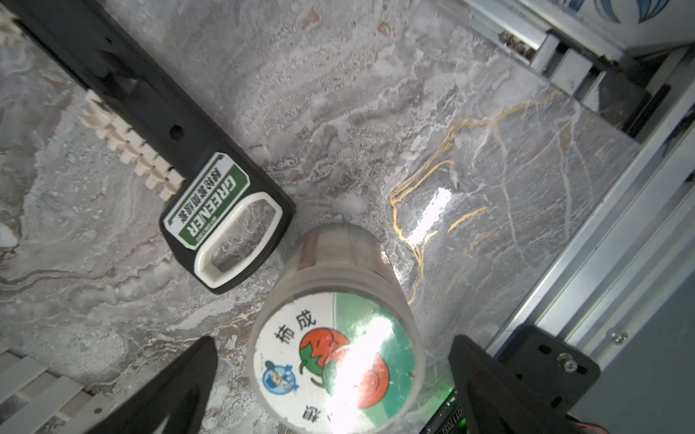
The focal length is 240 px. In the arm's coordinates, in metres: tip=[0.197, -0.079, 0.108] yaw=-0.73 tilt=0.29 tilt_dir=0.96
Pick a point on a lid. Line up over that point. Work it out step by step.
Lid: pixel (331, 361)
Spot straight below the gripper: (339, 325)
Error right in the image ≈ -0.004 m
Error up in the image ≈ -0.018 m
Image right, in the arm's axes = (cos(yaw), sin(yaw)) = (cos(-0.73), sin(-0.73)) = (0.745, -0.667)
Image up, in the arm's axes = (-sin(yaw), cos(yaw)) = (0.667, 0.745)
Move = error right × image right + error up × image up = -0.004 × (0.745, -0.667) + (-0.018) × (0.667, 0.745) = (-0.015, -0.011) m
Target = tip + move = (0.197, -0.079) + (-0.015, -0.011) = (0.182, -0.090) m
Distance to move = √((-0.015)² + (-0.011)²) = 0.019 m
Lined up before moving (within 0.02 m)? 0.019 < 0.02, so yes
